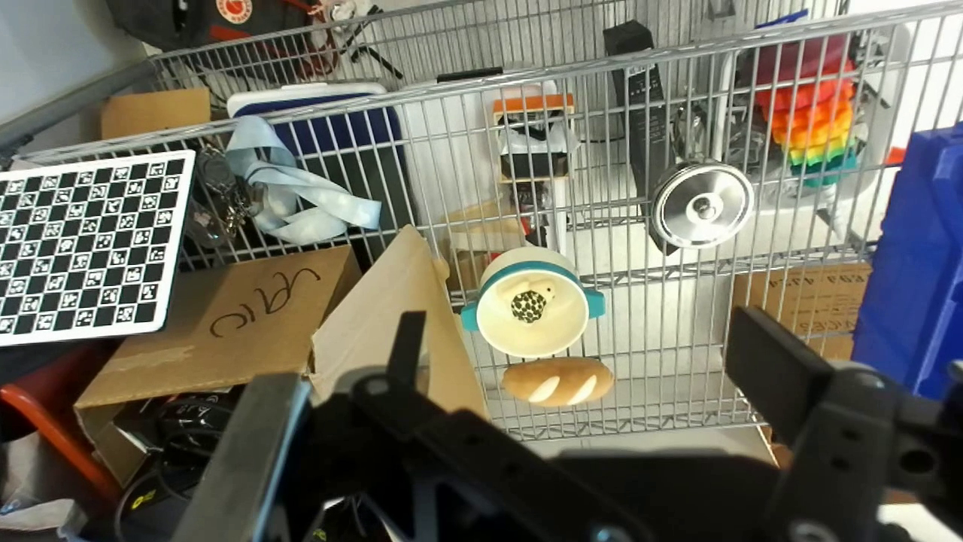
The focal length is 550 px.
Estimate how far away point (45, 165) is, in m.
0.62
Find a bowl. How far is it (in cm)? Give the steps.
Pixel: (531, 341)
Opposite edges: (503, 353), (566, 259)
Size in pixels = √((566 - 503)² + (353 - 259)²) = 113 px
True size ≈ 14.0 cm
Distance = focal length · true size / size in pixels = 550 · 14.0 / 113 = 68.1 cm
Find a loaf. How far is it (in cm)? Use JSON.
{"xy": [557, 380], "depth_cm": 74.6}
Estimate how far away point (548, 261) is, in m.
0.64
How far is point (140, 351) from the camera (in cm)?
55.3
